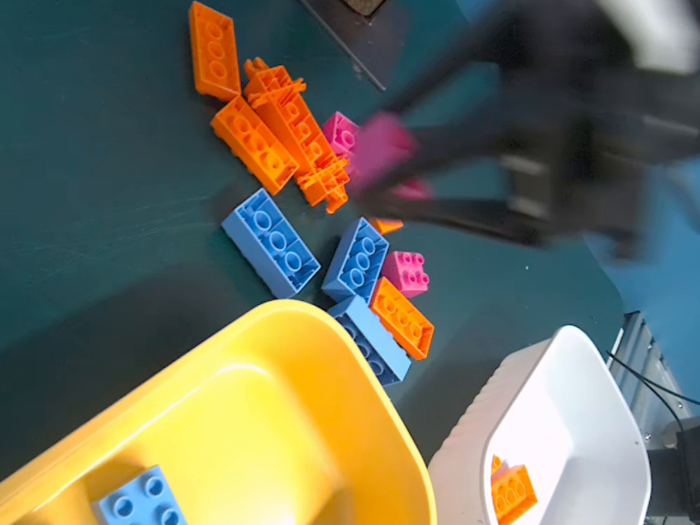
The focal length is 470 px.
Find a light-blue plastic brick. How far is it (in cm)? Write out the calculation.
Pixel: (378, 345)
Opposite edges: (344, 300), (401, 379)
Size in the image = √((401 - 344)² + (379 - 300)²) = 97 px
True size ≈ 6.5 cm
Distance = focal length · true size / size in the image = 470 · 6.5 / 97 = 31.5 cm
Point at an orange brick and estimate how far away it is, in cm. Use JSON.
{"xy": [209, 24], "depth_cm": 33.8}
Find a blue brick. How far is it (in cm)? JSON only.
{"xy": [139, 515], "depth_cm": 21.9}
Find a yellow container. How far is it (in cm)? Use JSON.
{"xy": [270, 430], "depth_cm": 29.1}
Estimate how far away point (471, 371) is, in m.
0.432
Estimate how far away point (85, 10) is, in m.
0.295
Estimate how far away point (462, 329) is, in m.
0.440
